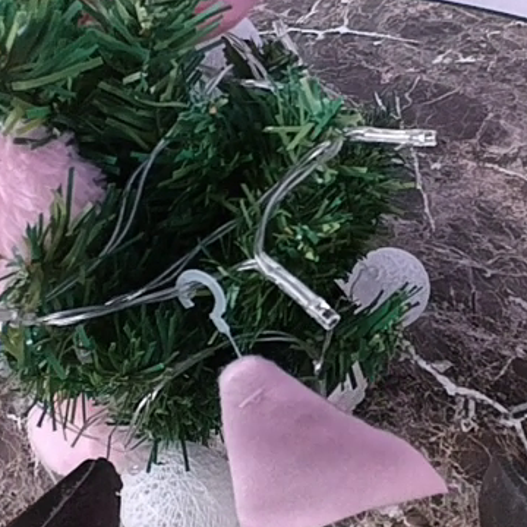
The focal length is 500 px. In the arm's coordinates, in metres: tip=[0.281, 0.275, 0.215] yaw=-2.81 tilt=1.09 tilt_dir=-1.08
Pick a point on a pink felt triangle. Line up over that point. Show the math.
Pink felt triangle: pixel (309, 466)
Where the gripper would land: (406, 524)
Error right in the picture ≈ -0.014 m
Error up in the picture ≈ 0.015 m
Picture right, in the arm's axes = (cos(yaw), sin(yaw)) = (cos(-2.81), sin(-2.81)) = (-0.946, -0.326)
Picture up, in the arm's axes = (-sin(yaw), cos(yaw)) = (0.326, -0.946)
Move = error right * picture right + error up * picture up = -0.014 * (-0.946, -0.326) + 0.015 * (0.326, -0.946) = (0.018, -0.010) m
New position = tip + move = (0.281, 0.275) + (0.018, -0.010) = (0.299, 0.265) m
Distance to move = sqrt(0.018^2 + (-0.010)^2) = 0.021 m
Lined up before moving (within 0.02 m)? 0.021 >= 0.02, so no
